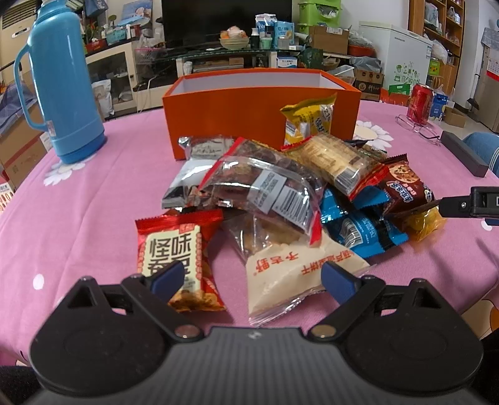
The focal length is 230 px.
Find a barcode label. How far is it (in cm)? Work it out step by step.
Location: (292, 204)
Endpoints: (277, 197), (311, 215)
Apparent span = sqrt((311 - 277)^2 + (215 - 197)^2) = 38 px
Real span: about 2.9 cm
Distance from the camera = focal length * real span / apparent span = 230 * 2.9 / 38 = 17.6 cm
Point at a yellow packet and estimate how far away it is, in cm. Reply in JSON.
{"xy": [311, 117], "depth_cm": 25.2}
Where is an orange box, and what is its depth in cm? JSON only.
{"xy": [238, 102], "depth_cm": 28.0}
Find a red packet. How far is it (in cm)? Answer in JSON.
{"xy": [167, 238], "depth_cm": 18.3}
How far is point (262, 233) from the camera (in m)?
0.181
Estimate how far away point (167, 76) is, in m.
1.392
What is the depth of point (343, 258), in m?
0.156
